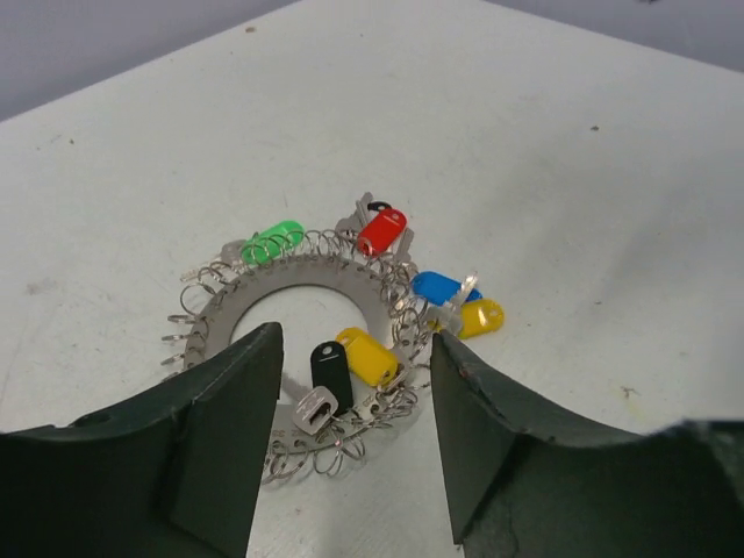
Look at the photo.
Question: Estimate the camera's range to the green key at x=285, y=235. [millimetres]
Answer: 336

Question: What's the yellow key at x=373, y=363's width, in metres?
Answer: 0.02

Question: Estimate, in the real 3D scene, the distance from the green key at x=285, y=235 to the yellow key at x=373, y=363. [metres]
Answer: 0.13

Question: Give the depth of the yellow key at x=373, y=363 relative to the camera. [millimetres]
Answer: 260

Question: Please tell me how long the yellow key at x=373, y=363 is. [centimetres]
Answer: 4

